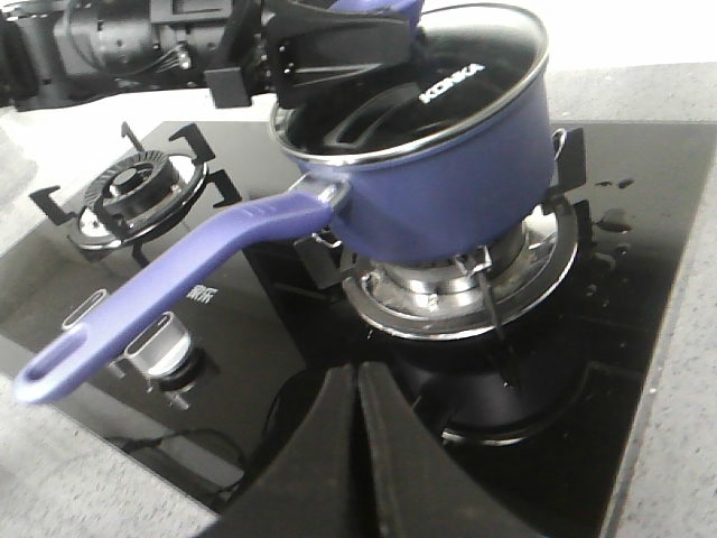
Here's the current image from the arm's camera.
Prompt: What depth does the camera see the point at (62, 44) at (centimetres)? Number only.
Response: 30.7

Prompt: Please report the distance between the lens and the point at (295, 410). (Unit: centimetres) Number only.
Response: 37.7

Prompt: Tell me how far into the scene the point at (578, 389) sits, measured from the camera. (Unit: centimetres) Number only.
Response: 31.8

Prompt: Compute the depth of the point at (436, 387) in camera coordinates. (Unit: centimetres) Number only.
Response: 35.0

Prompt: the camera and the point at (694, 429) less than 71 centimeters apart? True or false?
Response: true

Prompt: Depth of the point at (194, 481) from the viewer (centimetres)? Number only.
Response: 36.2

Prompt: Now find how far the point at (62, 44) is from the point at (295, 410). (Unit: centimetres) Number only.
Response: 26.2

